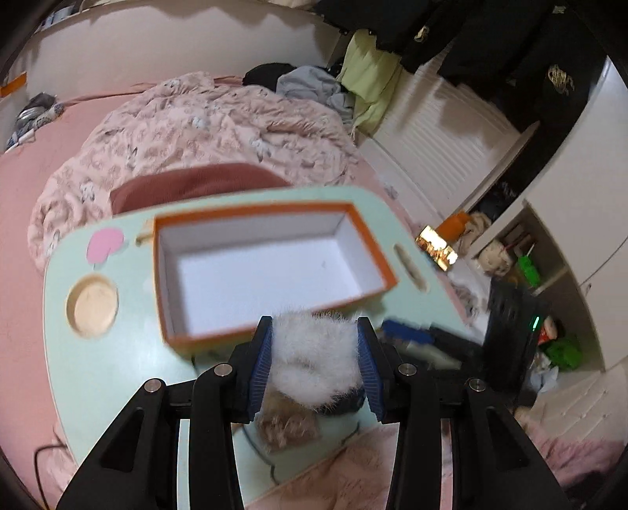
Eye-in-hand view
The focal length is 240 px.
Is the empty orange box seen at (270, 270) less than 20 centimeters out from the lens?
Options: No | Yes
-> No
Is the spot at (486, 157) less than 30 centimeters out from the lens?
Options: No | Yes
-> No
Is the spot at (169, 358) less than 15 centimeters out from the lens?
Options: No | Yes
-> No
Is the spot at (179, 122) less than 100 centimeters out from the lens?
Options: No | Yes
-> Yes
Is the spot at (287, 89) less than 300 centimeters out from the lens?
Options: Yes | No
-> Yes
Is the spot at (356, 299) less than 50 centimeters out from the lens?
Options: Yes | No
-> Yes
